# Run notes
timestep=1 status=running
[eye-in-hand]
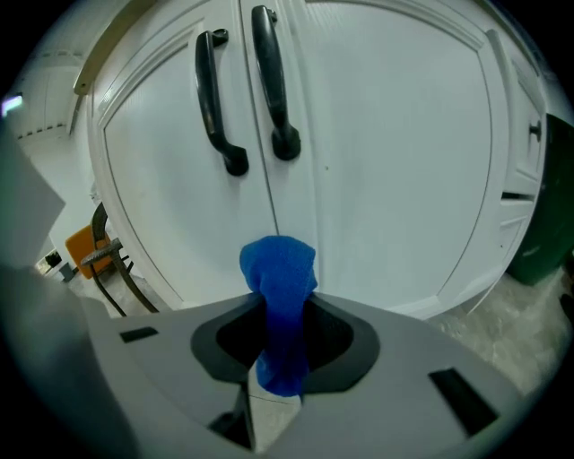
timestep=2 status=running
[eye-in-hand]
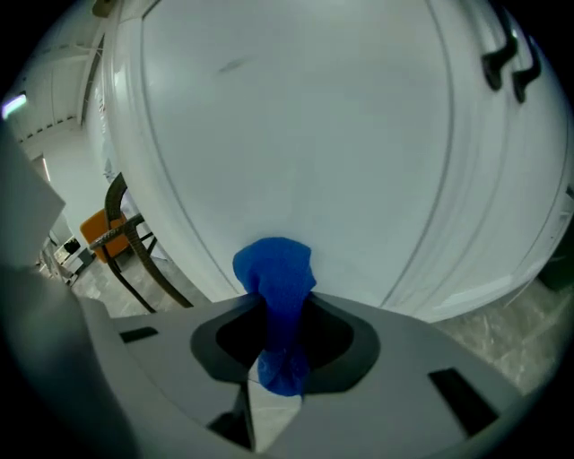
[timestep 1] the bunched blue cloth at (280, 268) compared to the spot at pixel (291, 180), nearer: the bunched blue cloth at (280, 268)
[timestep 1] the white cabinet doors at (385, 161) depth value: 81 millimeters
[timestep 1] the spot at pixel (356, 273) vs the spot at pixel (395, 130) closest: the spot at pixel (395, 130)
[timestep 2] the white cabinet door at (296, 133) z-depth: 61 millimeters
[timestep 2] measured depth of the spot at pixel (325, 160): 66 millimeters
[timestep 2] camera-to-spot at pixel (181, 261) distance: 174 millimeters
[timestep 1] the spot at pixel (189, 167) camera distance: 99 millimeters
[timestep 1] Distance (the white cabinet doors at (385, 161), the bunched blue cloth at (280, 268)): 104 millimeters
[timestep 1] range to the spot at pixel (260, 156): 89 millimeters
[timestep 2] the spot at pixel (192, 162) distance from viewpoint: 81 millimeters
